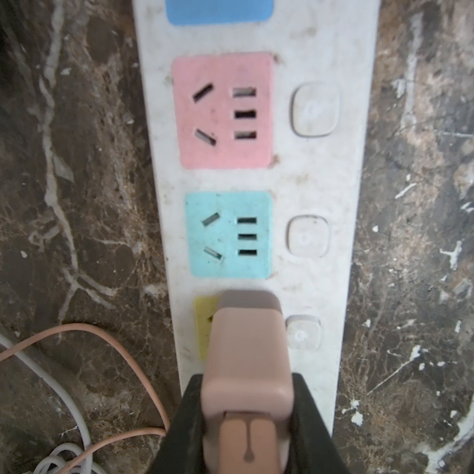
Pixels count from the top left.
If you edit the photo so the white power strip and the teal socket at 227,234 trade places, would the teal socket at 227,234 then be on the right or left of the white power strip?
right
Which side of the teal socket at 227,234, left or right in the image, would need padding to protect it from a sideways knock against the white power strip?
right
In pixel coordinates where y counts downward from the top row, which of the pink socket at 221,111 or the pink plug has the larger y value?
the pink plug
Which of the pink plug or the pink socket at 221,111 leaves more empty space between itself and the top of the image?
the pink plug
